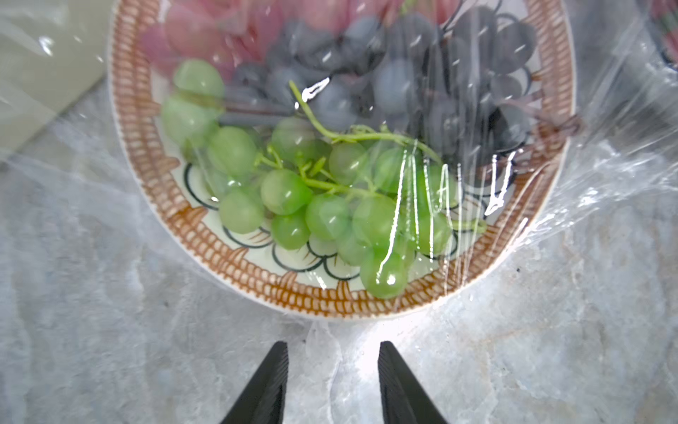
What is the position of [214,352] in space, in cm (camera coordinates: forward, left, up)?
(13.2, 6.7, -7.2)

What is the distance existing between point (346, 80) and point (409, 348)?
0.135 meters

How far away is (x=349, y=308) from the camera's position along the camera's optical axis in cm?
10.0

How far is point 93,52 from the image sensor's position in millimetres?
130

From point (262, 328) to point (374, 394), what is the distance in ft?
0.243

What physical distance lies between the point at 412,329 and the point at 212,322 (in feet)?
0.375

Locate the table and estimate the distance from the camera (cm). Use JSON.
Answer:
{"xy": [110, 367], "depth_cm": 13.0}

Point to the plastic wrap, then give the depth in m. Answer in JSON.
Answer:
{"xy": [587, 183], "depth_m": 0.143}

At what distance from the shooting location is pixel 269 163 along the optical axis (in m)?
0.098

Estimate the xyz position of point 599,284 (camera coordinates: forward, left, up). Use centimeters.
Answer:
(14.4, -16.2, -3.9)

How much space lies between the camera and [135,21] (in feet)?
0.321

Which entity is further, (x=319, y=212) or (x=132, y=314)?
(x=132, y=314)

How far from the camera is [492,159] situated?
10.4 cm

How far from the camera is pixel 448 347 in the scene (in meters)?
0.139

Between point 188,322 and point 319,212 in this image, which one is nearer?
point 319,212

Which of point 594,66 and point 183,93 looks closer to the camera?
point 183,93

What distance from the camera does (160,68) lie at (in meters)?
0.098

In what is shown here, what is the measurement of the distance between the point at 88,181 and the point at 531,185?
228 millimetres

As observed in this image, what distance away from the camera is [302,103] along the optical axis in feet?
0.312
